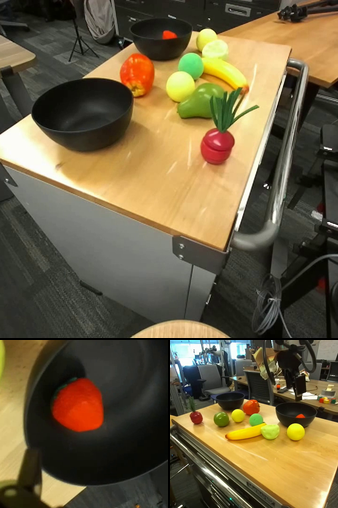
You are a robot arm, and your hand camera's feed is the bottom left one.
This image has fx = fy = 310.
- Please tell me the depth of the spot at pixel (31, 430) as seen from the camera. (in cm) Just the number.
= 25.0
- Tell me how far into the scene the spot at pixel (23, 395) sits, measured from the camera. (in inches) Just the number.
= 11.2
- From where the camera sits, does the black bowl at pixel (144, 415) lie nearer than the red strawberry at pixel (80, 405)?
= no
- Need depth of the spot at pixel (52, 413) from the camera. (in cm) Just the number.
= 29.7
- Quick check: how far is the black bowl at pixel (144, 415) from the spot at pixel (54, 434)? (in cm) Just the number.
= 9.8
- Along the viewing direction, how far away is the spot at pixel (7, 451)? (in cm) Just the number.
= 31.8
